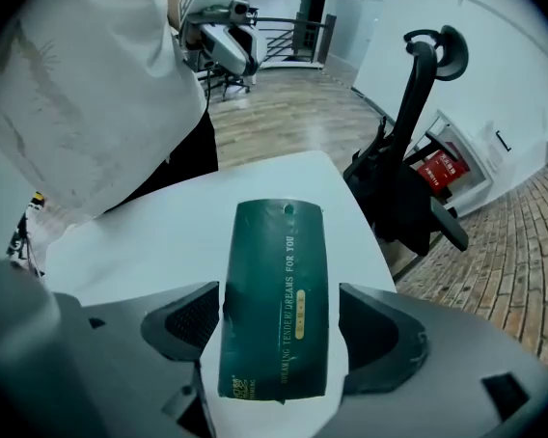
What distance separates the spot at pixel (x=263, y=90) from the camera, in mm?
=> 1675 mm
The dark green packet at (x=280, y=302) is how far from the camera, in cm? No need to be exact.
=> 7 cm
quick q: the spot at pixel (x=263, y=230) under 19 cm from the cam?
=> yes
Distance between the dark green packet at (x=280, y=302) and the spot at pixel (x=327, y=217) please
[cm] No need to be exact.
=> 17 cm
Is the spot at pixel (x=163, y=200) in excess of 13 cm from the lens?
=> yes
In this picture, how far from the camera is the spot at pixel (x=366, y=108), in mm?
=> 1631 mm
